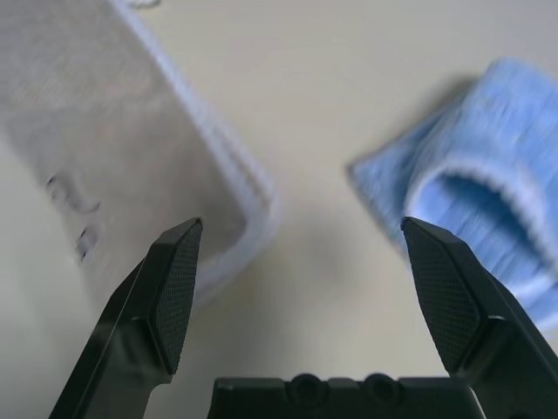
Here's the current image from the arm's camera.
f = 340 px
Point (460,297) is how far from point (19,38) in centimetres?
=> 32.2 centimeters
Relative to the camera, is point (181,173) farther off than point (222,25)?
=> No
Does the camera see point (460,297) from a shorter distance than point (76,118)?
=> Yes
From where this photo was taken, how far away is point (135,31) in centimetres?
=> 26.4 centimeters
Please report the distance between the lens and point (364,120). Use centimetres.
=> 26.0 centimeters
